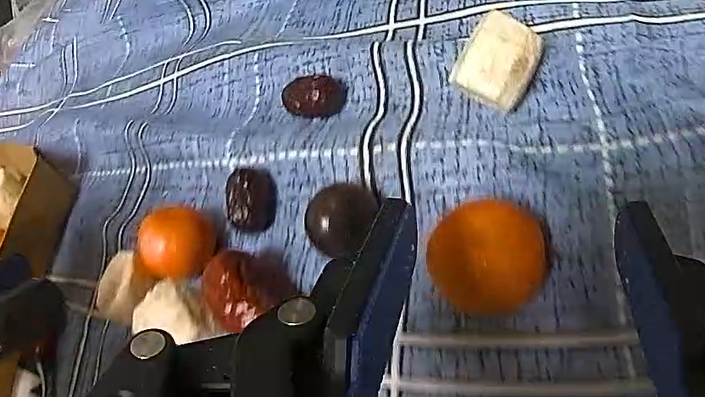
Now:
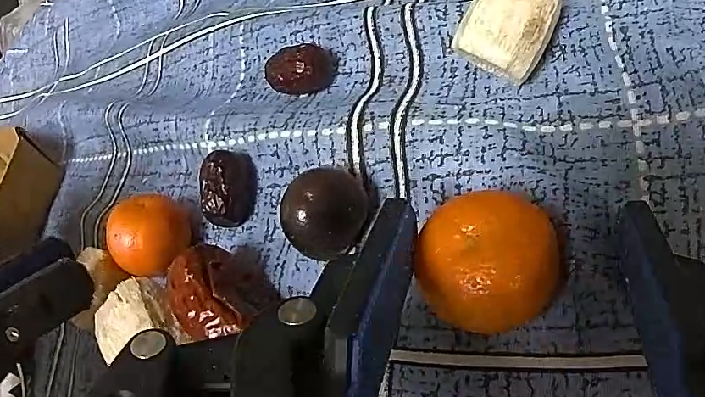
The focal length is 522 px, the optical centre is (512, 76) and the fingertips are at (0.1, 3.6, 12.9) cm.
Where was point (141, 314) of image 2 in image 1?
[179, 310]
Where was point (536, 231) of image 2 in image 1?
[521, 233]
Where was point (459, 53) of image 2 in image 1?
[455, 85]
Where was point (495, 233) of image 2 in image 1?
[488, 235]
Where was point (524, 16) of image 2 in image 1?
[511, 56]
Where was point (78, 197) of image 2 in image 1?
[96, 208]
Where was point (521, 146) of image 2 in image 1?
[508, 164]
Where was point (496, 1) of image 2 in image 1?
[486, 43]
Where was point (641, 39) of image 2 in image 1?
[609, 76]
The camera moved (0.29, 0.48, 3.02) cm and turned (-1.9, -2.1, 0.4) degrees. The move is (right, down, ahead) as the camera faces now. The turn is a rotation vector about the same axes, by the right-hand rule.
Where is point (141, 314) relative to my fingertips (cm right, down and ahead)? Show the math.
In image 1: (179, 310)
Lens distortion: too large to triangulate
Depth by eye ≈ 11.2 cm
Right of the camera ≈ -10.9 cm
Down from the camera ≈ 7.0 cm
Offset = (right, down, depth) - fingertips = (-10.9, 7.0, 11.2) - (0.1, 3.6, 12.9) = (-11.0, 3.4, -1.7) cm
Would closing now pinch that exact spot? no
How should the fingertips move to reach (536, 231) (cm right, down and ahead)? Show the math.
In image 1: (521, 233)
Lens distortion: too large to triangulate
Depth by eye ≈ 11.1 cm
Right of the camera = (x - centre x) × depth / focal length = (536 - 512) × 11.1 / 522 = 0.5 cm
Down from the camera = (y - centre y) × depth / focal length = (231 - 76) × 11.1 / 522 = 3.3 cm
Offset = (right, down, depth) - fingertips = (0.5, 3.3, 11.1) - (0.1, 3.6, 12.9) = (0.4, -0.3, -1.8) cm
Would closing now pinch that exact spot? yes
